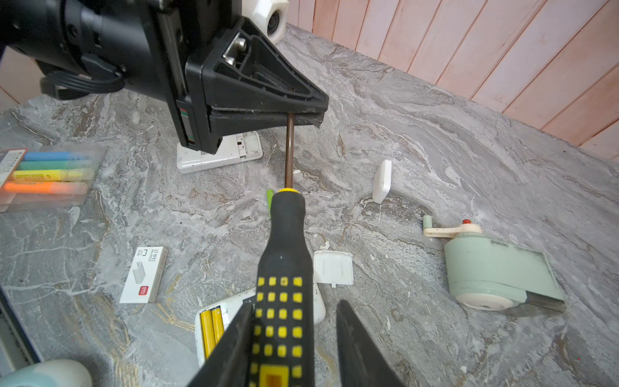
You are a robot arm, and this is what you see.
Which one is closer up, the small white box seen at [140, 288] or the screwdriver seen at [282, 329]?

The screwdriver

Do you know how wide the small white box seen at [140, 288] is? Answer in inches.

Approximately 1.4 in

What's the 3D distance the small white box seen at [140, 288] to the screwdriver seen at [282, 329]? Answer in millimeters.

Approximately 230 mm

